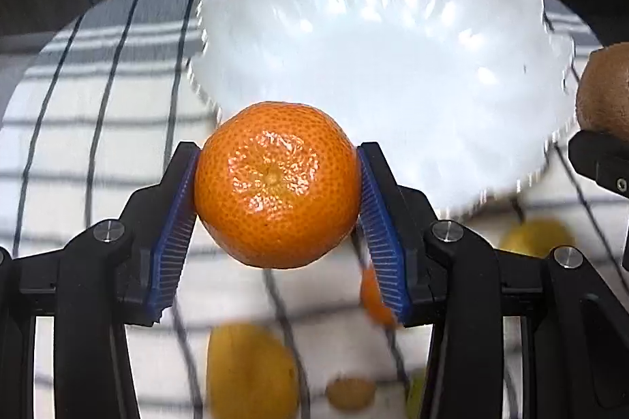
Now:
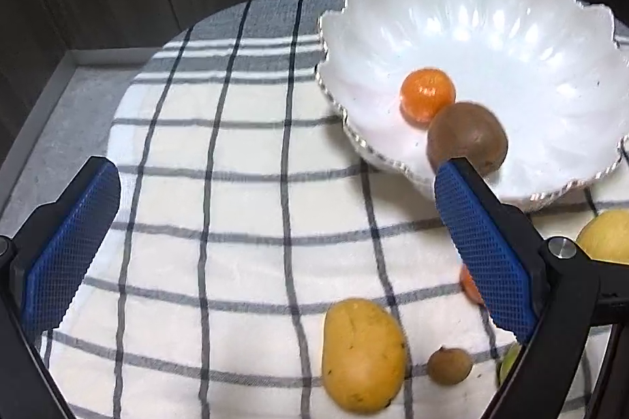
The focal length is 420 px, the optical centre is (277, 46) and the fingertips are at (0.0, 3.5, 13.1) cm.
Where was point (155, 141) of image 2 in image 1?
[39, 143]
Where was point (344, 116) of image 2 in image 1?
[219, 112]
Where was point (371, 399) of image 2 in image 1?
out of view
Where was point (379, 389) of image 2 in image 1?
[268, 418]
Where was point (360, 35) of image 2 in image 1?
[248, 18]
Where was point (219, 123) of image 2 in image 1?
[102, 121]
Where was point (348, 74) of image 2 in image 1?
[231, 63]
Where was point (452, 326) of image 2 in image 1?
[353, 348]
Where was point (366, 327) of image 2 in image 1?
[249, 352]
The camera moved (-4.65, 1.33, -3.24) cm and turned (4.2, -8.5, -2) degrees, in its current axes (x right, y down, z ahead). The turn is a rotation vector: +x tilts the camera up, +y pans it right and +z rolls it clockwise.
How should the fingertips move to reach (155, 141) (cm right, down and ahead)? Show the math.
In image 1: (39, 143)
Lens distortion: too large to triangulate
Depth: about 35.8 cm
Right of the camera: about -10.9 cm
Down from the camera: about 8.5 cm
Offset = (right, down, depth) - fingertips = (-10.9, 8.5, 35.8) - (0.0, 3.5, 13.1) = (-10.9, 5.0, 22.7) cm
Between the fingers? no
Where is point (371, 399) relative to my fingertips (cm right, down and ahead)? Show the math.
In image 1: out of view, so can't triangulate
Depth: about 15.9 cm
Right of the camera: about 5.0 cm
Down from the camera: about 18.7 cm
Offset = (right, down, depth) - fingertips = (5.0, 18.7, 15.9) - (0.0, 3.5, 13.1) = (5.0, 15.2, 2.8) cm
Between the fingers? no
